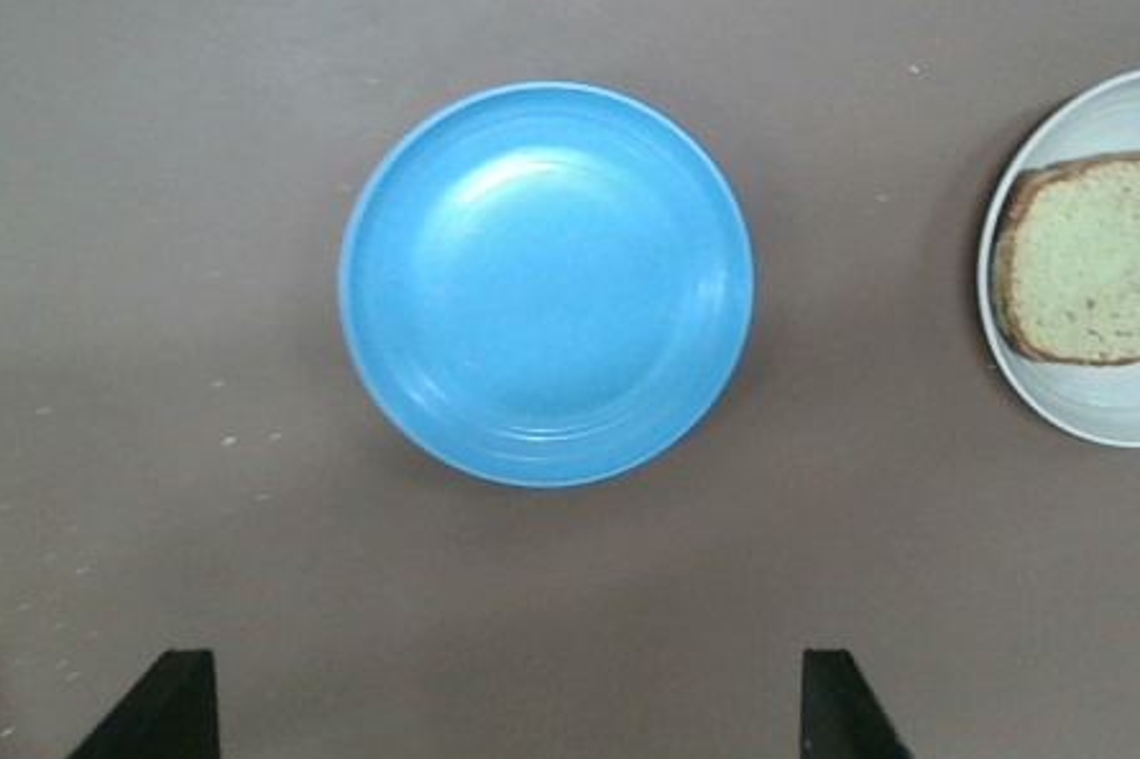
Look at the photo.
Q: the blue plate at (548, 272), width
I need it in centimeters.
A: 20.0 cm
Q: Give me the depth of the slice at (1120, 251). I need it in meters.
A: 0.507 m
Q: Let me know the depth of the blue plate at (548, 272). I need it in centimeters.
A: 49.8 cm
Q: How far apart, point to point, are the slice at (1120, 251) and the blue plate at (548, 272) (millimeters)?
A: 295 mm
